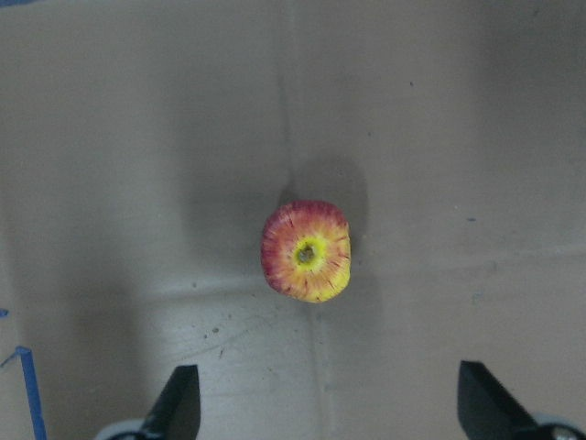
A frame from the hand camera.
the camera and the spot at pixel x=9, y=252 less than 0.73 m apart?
yes

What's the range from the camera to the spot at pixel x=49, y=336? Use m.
0.338 m.

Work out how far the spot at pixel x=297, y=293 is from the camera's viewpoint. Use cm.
27.3 cm from the camera.

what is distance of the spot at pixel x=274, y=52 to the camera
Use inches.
Approximately 12.4 in.

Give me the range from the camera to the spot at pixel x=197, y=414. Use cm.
I'd estimate 14.1 cm.

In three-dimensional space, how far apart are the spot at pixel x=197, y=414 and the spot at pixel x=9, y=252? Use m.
Around 0.275 m, point to point.

